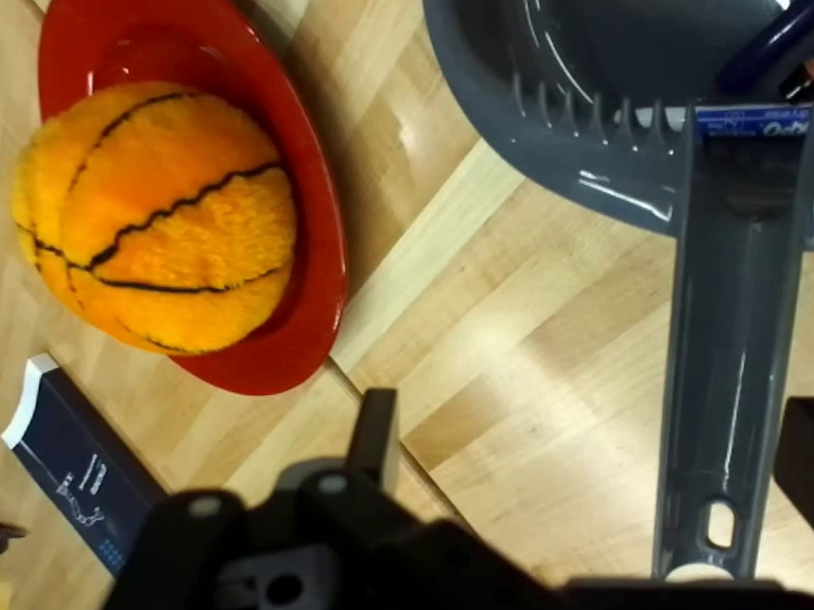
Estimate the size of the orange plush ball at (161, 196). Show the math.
True span ≈ 12.8 cm
Edges: (118, 340), (194, 88)
Span in the image = sqrt((194 - 118)^2 + (340 - 88)^2) = 263 px
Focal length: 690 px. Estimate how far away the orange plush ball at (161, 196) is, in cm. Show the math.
Depth = focal length * true span / span in the image = 690 * 12.8 / 263 = 33.6 cm
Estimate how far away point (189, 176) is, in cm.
31.2
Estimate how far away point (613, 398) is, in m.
0.319
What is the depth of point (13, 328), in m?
0.688
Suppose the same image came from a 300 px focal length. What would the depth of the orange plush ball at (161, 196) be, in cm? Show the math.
Depth = focal length * true span / span in the image = 300 * 12.8 / 263 = 14.6 cm
